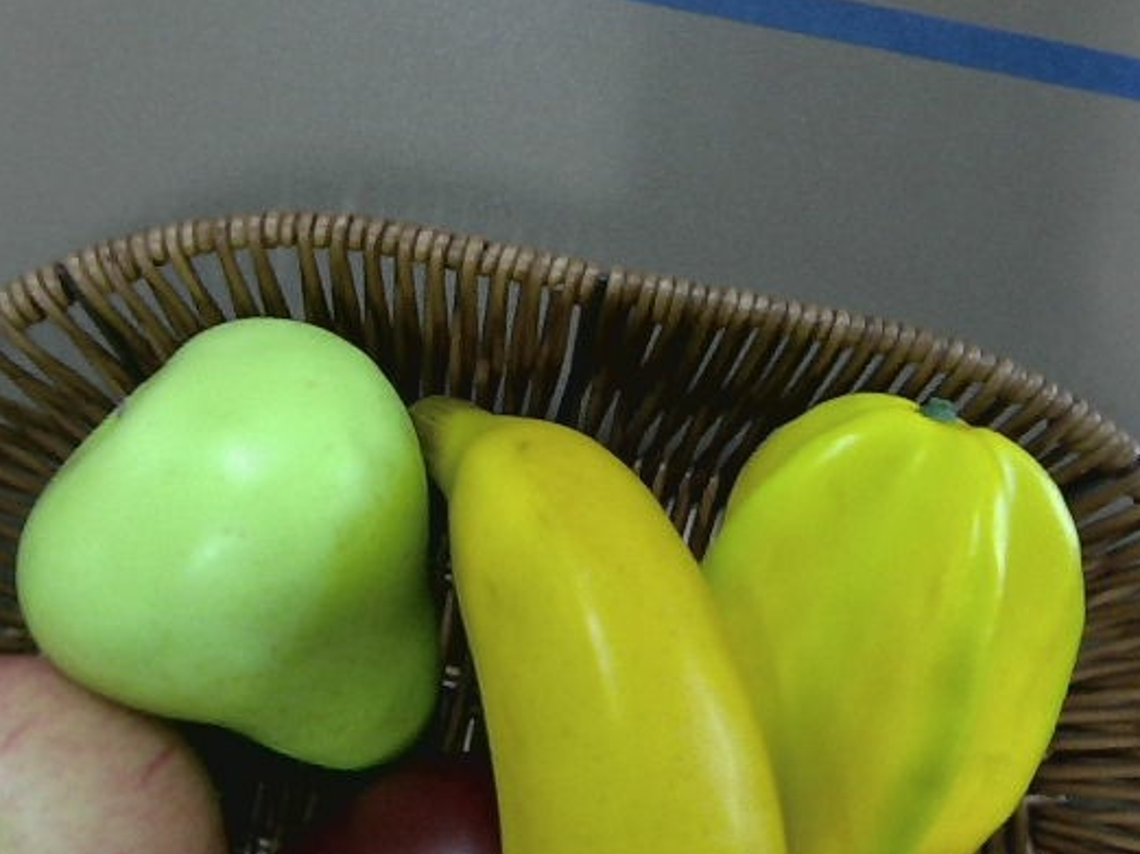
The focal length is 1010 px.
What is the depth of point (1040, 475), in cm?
16.8
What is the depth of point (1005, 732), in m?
0.156
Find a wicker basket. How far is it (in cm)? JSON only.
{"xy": [370, 269], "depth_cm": 19.4}
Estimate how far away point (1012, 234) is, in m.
0.233
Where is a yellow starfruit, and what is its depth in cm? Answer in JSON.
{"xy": [907, 623], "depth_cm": 15.3}
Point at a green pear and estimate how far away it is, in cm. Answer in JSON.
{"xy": [236, 536], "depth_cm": 15.9}
